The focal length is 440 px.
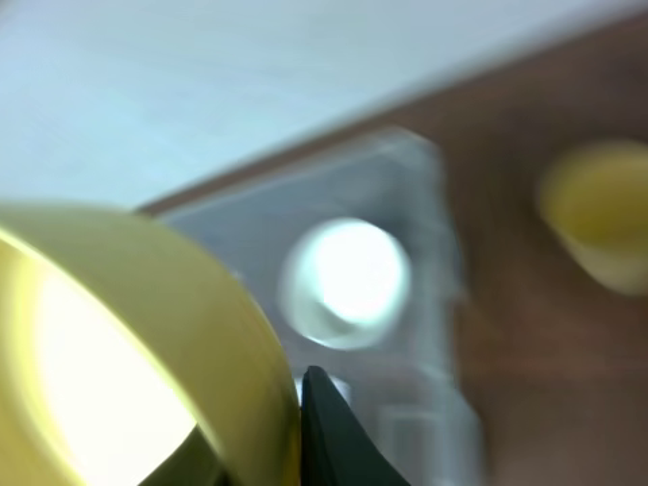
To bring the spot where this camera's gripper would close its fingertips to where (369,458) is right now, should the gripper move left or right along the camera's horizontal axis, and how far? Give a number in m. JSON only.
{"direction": "right", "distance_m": 0.016}

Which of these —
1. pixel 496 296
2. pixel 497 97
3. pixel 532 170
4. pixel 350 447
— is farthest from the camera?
pixel 497 97

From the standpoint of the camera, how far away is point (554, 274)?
377mm

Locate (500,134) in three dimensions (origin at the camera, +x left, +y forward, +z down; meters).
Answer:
(-0.176, 0.463, -0.110)

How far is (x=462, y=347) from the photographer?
1.274 feet

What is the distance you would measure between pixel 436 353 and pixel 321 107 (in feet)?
1.049

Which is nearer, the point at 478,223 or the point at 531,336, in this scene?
the point at 531,336

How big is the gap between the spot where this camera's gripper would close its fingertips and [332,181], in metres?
0.318

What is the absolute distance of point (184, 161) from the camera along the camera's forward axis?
673mm

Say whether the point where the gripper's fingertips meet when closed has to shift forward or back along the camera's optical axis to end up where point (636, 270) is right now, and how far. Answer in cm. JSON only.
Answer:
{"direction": "forward", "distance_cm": 21.8}

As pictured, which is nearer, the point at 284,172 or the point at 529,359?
the point at 529,359

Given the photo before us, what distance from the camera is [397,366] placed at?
16.07 inches

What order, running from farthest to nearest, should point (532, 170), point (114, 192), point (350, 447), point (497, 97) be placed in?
point (114, 192), point (497, 97), point (532, 170), point (350, 447)

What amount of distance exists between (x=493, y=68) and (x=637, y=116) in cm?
15.7

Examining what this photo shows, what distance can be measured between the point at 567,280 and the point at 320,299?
205 mm

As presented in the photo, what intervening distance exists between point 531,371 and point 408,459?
0.395 ft

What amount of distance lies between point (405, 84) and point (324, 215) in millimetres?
189

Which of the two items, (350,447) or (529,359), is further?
(529,359)

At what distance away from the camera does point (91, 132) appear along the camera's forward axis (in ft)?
2.032

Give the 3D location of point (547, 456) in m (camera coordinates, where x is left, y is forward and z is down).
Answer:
(-0.156, 0.325, 0.151)

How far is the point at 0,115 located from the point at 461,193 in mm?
643

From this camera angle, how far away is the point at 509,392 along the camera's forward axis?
13.98 inches

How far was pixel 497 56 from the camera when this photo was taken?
1.588ft

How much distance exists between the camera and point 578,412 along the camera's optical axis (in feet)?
1.077

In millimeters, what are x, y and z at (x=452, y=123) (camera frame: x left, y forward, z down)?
(-141, 501, -132)

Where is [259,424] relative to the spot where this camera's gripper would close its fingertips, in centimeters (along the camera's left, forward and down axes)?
(0.0, -2.6, -0.6)

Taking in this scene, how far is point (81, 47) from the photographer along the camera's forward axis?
18.83 inches
